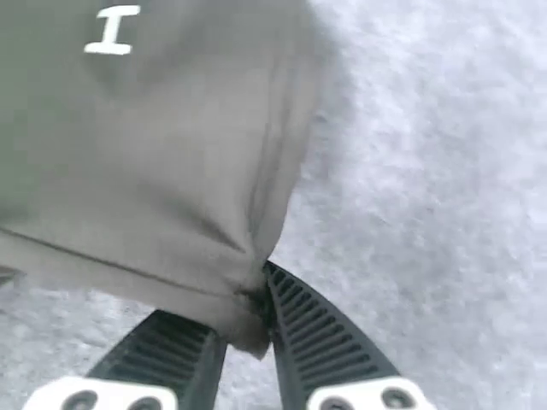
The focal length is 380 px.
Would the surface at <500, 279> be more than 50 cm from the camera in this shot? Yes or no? no
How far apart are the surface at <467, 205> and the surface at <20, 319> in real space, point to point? 24.3 cm
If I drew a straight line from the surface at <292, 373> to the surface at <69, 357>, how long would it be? 16.0 cm
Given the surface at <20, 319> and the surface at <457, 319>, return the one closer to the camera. the surface at <20, 319>
